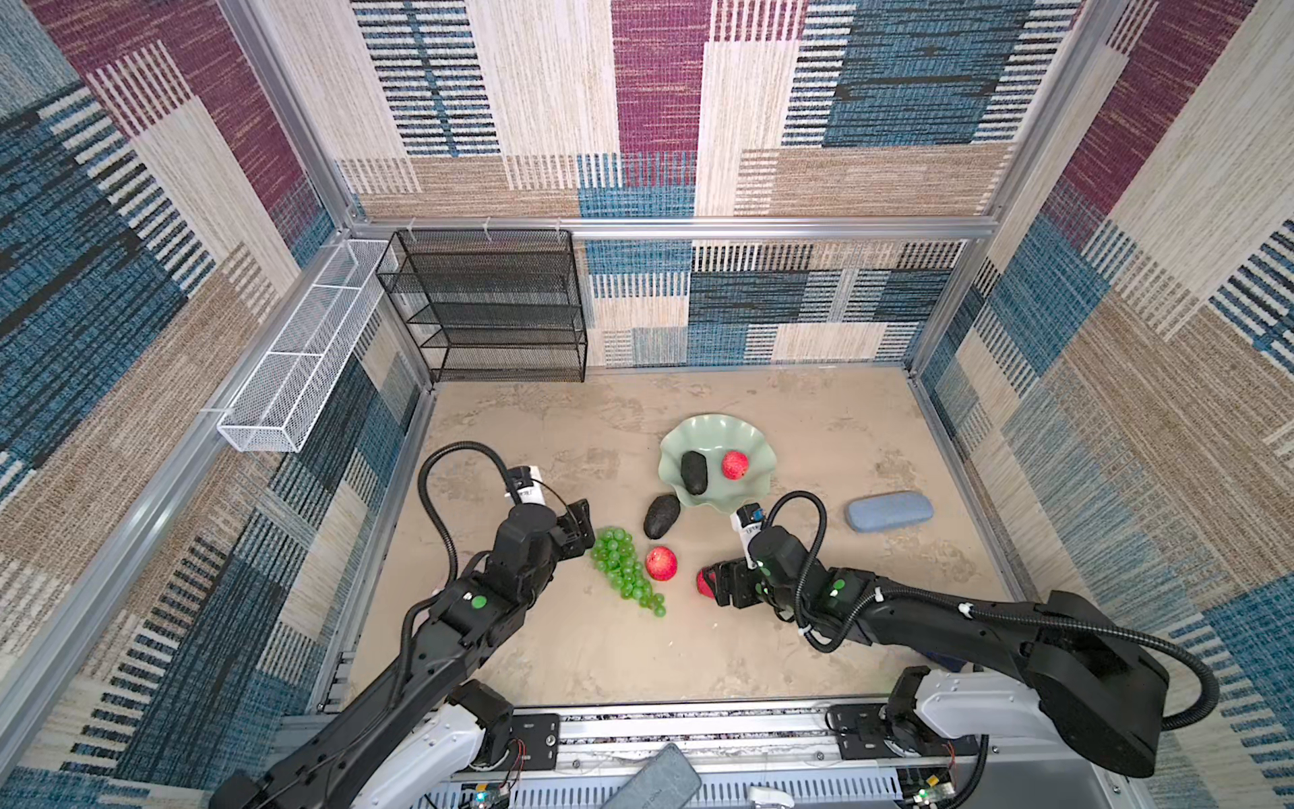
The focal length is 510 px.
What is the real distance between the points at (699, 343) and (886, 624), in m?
0.787
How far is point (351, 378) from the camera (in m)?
0.978
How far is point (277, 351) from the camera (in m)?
0.735
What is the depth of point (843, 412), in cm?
115.6
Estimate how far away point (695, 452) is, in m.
1.037
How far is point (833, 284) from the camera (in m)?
1.110
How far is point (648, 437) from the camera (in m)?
1.113
